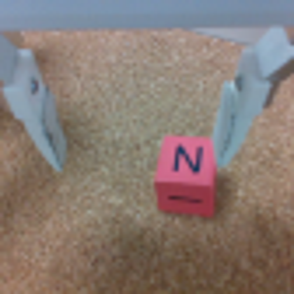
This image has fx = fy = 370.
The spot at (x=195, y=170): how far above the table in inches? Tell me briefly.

It's 1.3 in up.

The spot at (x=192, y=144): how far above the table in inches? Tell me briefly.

It's 1.3 in up.

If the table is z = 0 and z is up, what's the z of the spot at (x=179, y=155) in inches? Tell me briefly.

It's 1.3 in up.

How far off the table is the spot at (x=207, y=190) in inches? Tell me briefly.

It's 1.1 in up.

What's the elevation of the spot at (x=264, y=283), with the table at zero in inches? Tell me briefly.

It's 0.0 in up.

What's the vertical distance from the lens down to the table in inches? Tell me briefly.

The camera is at 8.2 in.

